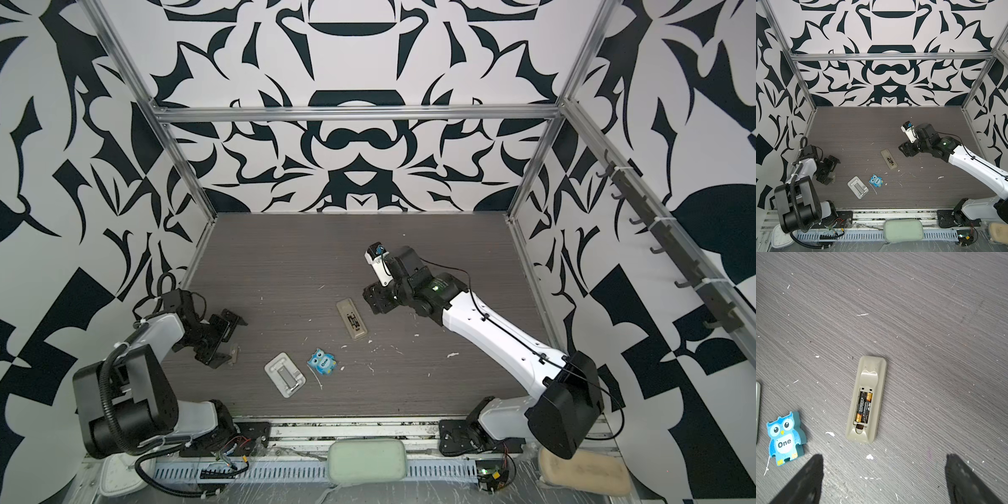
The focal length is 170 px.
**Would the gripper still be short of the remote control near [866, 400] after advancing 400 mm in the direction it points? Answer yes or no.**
No.

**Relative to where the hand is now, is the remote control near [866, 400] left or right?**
Left.

